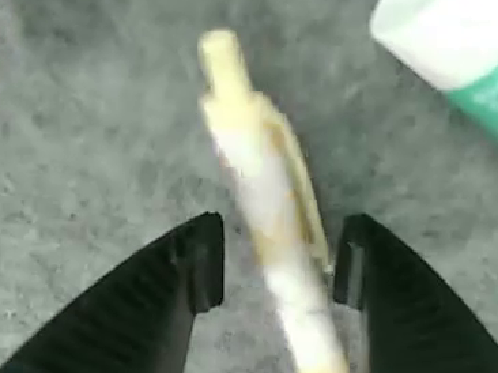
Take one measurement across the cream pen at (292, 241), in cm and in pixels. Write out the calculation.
Actual size ~ 1.4 cm
Edge pixels: (256, 255), (323, 231)
Size in pixels = sqrt((323 - 256)**2 + (255 - 231)**2) = 71 px
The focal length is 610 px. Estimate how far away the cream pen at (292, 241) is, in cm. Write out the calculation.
Distance = focal length * actual size / size in pixels = 610 * 1.4 / 71 = 12.0 cm
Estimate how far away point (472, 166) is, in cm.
11.3
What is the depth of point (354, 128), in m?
0.111
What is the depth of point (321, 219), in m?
0.123
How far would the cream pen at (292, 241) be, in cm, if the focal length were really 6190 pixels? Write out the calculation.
Distance = focal length * actual size / size in pixels = 6190 * 1.4 / 71 = 122.1 cm
